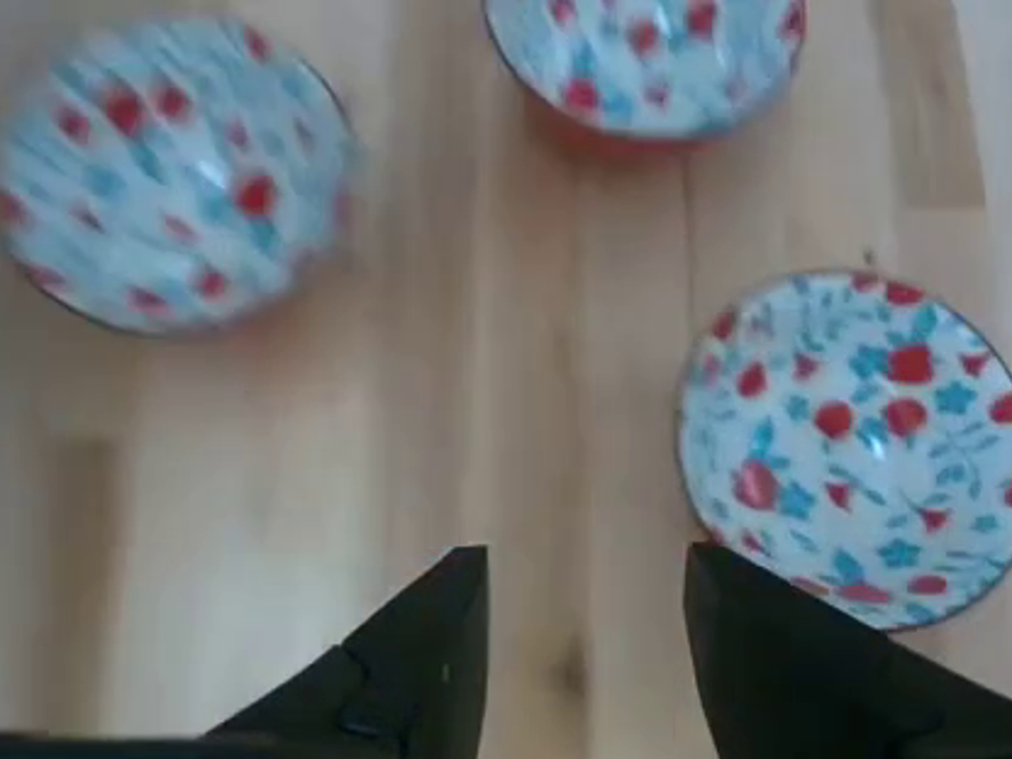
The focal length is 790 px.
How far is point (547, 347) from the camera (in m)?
0.317
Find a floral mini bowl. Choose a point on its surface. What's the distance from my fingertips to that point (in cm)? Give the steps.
Where the fingertips would meet: at (595, 585), depth ≈ 11.0 cm
Floral mini bowl: at (179, 142), depth ≈ 31.0 cm
Ahead = object depth - fingertip depth = 31.0 - 11.0 = 20.0 cm
Right of the fingertips ≈ -14.6 cm
Down from the fingertips ≈ -13.9 cm
Total distance = √(ahead² + right² + down²) = √(20.0² + (-14.6)² + (-13.9)²) = 28.4 cm
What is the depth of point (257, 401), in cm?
30.7
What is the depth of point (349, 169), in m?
0.270
